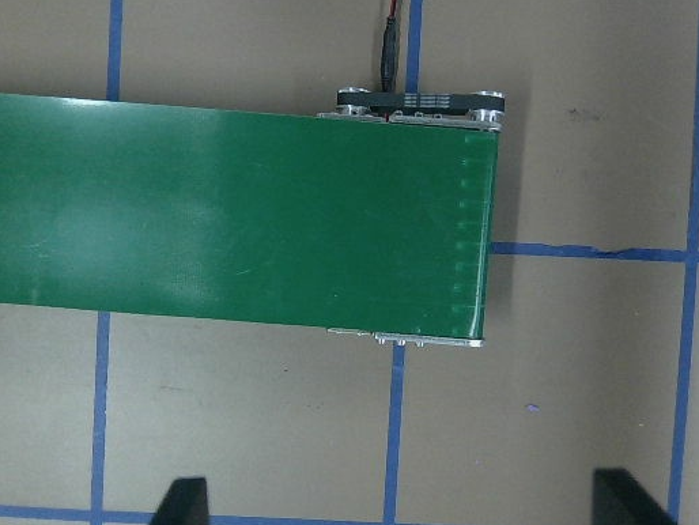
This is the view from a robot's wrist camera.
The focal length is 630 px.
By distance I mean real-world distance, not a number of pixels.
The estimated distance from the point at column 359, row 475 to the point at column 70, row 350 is 26.2 centimeters.
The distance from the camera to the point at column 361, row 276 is 44.7 centimeters.
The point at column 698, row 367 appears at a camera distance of 52.6 centimeters.
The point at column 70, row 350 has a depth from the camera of 52.1 centimeters.
